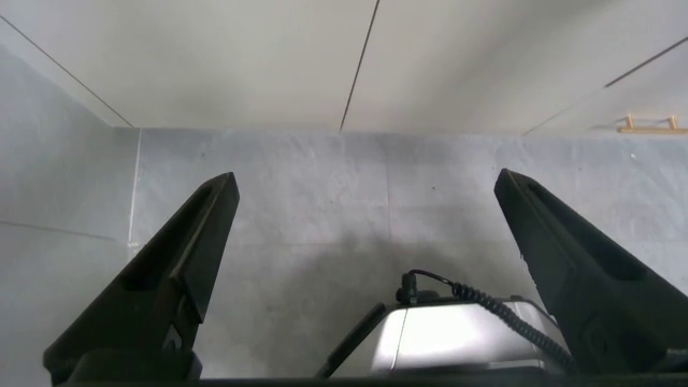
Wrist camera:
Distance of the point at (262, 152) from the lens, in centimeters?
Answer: around 79.5cm
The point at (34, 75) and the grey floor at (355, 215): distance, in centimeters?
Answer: around 58.3cm
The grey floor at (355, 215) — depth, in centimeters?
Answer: around 79.2cm
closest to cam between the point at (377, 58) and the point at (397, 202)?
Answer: the point at (377, 58)
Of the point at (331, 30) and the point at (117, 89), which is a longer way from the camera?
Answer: the point at (117, 89)
